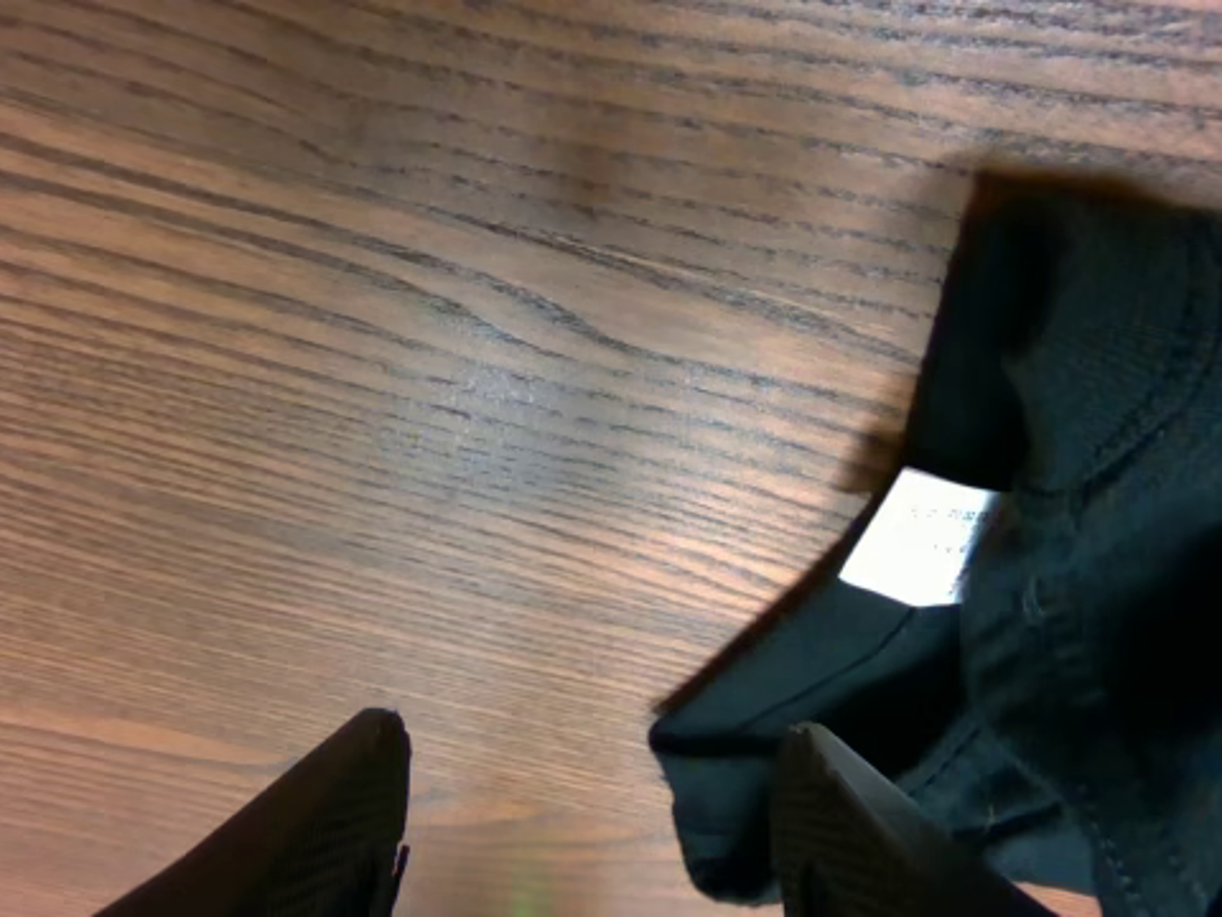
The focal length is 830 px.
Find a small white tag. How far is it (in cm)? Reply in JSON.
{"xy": [907, 561], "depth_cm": 14.5}
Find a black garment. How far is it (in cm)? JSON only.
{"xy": [1098, 762], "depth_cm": 15.2}
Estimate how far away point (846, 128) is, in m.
0.106
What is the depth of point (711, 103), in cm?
10.5
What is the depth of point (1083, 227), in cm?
10.8
